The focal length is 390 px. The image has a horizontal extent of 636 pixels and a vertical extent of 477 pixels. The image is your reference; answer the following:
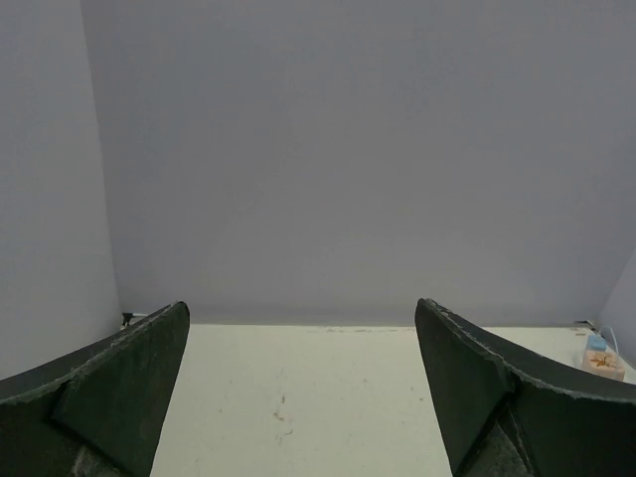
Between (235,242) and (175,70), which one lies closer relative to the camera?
(175,70)

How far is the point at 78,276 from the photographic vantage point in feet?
2.075

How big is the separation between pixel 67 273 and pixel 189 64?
388mm

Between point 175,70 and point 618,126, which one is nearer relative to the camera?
point 175,70

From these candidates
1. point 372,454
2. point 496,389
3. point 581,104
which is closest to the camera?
point 496,389

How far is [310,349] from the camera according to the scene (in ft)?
2.618

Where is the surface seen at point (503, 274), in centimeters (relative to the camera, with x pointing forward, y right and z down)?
(91.2, 42.4, 7.8)

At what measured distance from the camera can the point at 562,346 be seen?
2.952ft

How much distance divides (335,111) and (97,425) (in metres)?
0.671

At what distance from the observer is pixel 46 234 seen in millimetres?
533

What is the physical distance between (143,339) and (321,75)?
0.640 metres

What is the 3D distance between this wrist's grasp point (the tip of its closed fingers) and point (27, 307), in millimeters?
521

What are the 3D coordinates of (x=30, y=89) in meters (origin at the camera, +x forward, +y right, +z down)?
(0.483, -0.371, -0.191)

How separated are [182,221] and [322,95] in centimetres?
35.8

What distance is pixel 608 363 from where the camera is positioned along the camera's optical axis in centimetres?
72.4

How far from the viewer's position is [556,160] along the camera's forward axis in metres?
0.790

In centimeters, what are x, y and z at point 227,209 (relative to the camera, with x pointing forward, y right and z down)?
(75.7, -19.0, -6.4)

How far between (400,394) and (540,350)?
1.272 feet

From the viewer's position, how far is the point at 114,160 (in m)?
0.691

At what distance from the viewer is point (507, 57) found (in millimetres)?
685

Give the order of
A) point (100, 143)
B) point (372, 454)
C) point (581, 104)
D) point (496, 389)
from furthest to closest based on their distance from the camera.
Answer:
point (581, 104), point (100, 143), point (372, 454), point (496, 389)

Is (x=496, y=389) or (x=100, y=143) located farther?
(x=100, y=143)

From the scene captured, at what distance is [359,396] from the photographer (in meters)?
0.703

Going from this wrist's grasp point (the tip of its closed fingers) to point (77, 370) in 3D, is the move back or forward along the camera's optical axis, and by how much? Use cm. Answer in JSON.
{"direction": "back", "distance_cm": 6.4}

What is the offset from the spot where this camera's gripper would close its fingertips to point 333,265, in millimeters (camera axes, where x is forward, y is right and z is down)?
(697, 28, 28)

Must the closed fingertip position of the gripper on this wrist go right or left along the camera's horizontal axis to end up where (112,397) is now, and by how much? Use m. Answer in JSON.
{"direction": "left", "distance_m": 0.043}

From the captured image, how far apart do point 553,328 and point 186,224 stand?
35.56 inches
